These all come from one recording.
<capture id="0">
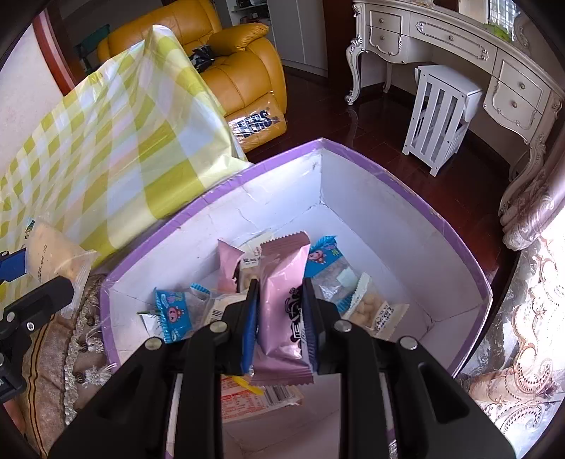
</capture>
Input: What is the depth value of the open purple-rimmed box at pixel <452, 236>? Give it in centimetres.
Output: 14.7 centimetres
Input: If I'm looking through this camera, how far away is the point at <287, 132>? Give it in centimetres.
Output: 114.7 centimetres
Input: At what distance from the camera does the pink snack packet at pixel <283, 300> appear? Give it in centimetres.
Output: 10.4 centimetres
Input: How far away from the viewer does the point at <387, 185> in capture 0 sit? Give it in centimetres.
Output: 19.2 centimetres
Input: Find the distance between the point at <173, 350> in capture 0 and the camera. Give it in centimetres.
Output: 6.8 centimetres
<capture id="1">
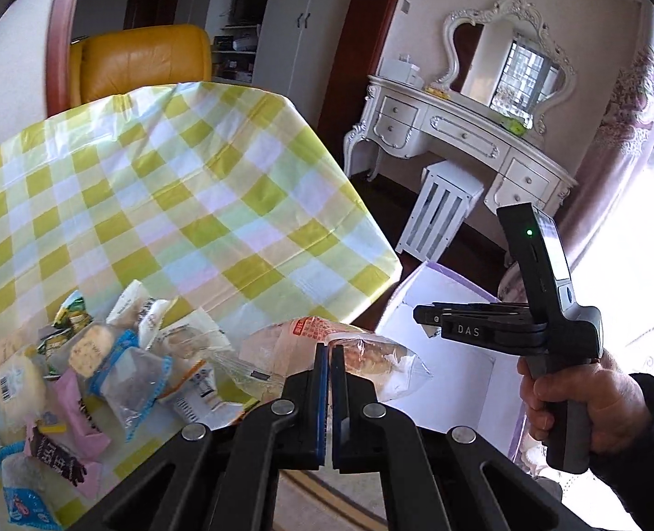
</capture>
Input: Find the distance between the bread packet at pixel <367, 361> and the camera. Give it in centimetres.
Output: 14.0 centimetres
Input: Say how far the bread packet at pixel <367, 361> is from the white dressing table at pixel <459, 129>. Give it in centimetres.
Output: 138.9 centimetres
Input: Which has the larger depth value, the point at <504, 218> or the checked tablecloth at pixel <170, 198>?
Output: the checked tablecloth at pixel <170, 198>
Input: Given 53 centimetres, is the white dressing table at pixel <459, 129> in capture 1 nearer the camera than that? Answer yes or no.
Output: no
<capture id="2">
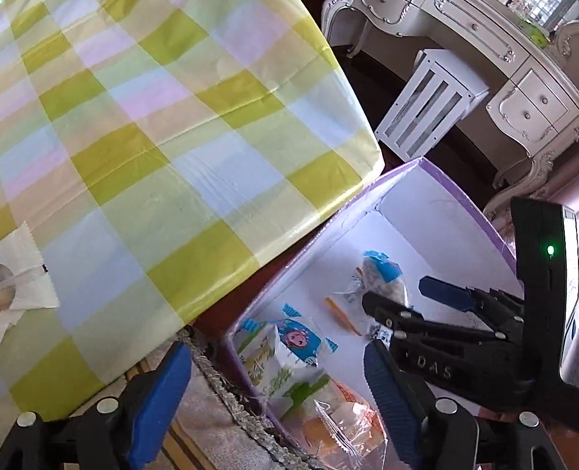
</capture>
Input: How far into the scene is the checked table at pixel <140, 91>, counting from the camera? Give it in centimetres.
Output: 21.6 centimetres
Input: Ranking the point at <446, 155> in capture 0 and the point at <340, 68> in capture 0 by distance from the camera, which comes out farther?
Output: the point at <340, 68> in capture 0
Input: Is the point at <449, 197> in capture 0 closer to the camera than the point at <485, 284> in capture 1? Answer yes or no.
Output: yes
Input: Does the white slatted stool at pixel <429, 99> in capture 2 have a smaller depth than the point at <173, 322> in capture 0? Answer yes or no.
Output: no
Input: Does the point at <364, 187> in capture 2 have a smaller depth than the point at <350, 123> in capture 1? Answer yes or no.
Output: yes
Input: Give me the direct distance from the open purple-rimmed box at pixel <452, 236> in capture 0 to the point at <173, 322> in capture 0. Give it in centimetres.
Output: 29.5 centimetres
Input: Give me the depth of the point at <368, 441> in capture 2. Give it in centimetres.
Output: 17.4 centimetres
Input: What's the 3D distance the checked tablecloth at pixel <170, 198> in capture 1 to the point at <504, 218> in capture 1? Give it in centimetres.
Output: 45.2 centimetres
